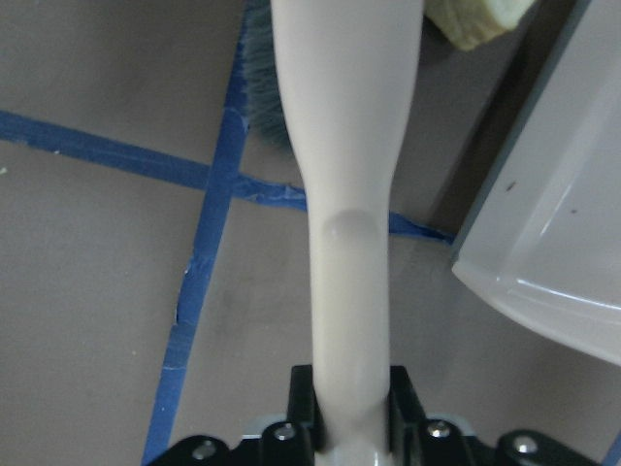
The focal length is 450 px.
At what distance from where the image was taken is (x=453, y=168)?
0.18m

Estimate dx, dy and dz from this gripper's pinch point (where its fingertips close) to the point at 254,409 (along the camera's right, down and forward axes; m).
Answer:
(-0.039, 0.023, 0.048)

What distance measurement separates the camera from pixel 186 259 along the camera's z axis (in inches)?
7.17

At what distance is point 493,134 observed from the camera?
0.593ft

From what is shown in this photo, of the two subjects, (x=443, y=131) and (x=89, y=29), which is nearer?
(x=89, y=29)

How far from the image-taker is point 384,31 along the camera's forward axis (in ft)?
0.39

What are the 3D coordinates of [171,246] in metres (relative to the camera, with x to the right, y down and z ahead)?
(-0.057, 0.005, 0.180)

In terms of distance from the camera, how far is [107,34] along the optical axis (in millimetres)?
154

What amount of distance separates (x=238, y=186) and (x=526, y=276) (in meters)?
0.13

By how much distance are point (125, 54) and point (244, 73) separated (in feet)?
0.14

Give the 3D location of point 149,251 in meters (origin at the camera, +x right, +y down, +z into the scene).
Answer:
(-0.065, 0.007, 0.179)

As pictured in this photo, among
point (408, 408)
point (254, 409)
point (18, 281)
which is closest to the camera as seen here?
point (408, 408)

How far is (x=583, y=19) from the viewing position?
0.559 ft

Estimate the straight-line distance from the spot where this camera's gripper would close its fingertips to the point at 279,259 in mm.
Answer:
60

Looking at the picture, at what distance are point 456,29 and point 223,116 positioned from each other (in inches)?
3.57

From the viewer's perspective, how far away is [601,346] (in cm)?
21.8

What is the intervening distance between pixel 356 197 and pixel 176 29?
90 mm

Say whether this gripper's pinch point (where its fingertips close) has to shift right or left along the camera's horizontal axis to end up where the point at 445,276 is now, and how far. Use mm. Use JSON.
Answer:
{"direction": "right", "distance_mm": 46}

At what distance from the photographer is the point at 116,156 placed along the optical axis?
16.7 centimetres

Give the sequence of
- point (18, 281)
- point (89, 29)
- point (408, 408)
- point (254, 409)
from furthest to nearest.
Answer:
point (254, 409)
point (18, 281)
point (89, 29)
point (408, 408)

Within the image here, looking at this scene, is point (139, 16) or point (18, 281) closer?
point (139, 16)

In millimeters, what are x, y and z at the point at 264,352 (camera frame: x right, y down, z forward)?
(-22, 52, 199)

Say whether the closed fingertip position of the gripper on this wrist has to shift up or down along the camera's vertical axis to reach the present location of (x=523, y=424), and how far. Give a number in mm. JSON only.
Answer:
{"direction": "down", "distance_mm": 40}

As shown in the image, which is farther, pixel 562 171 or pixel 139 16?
pixel 562 171

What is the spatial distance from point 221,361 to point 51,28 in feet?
0.47

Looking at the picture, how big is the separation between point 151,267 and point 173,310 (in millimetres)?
21

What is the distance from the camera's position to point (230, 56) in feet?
0.53
